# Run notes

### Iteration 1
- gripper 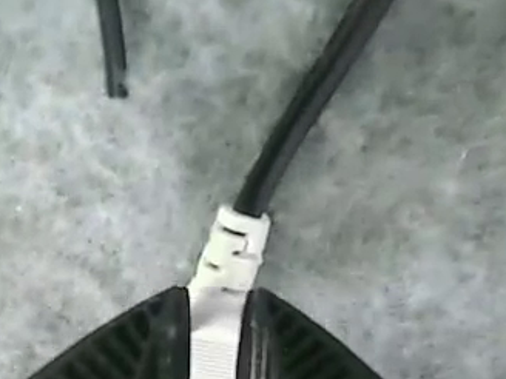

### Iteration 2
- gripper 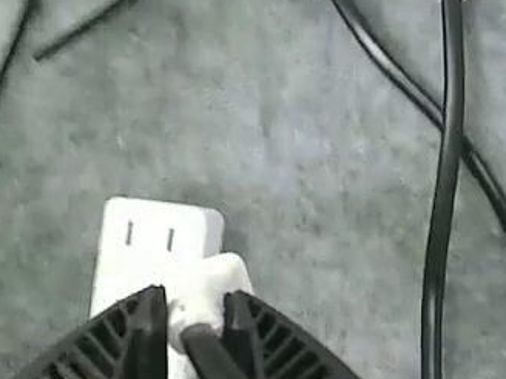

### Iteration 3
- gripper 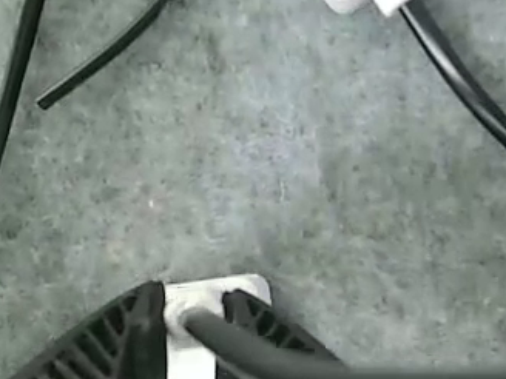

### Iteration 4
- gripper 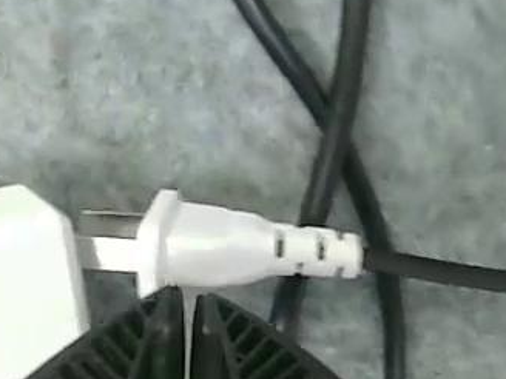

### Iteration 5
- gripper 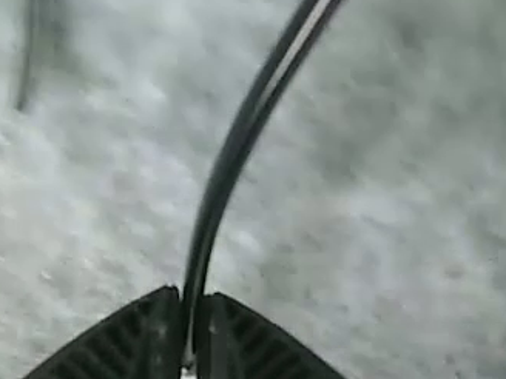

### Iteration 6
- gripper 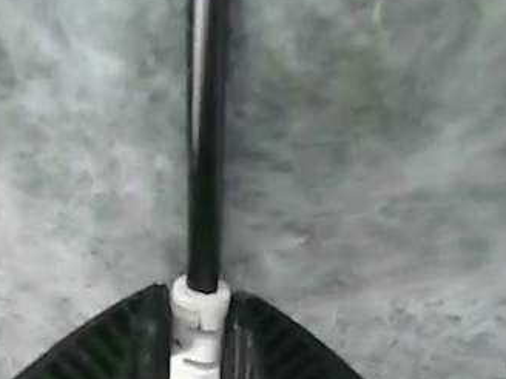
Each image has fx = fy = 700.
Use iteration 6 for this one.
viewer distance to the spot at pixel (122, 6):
9.8 cm
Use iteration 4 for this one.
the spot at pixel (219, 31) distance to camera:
15.4 cm
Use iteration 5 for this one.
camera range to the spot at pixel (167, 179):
16.1 cm
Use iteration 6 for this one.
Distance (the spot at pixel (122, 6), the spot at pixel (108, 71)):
1.0 cm
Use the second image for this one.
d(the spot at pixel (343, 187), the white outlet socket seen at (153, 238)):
6.0 cm
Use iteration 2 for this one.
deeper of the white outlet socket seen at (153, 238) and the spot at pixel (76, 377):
the white outlet socket seen at (153, 238)
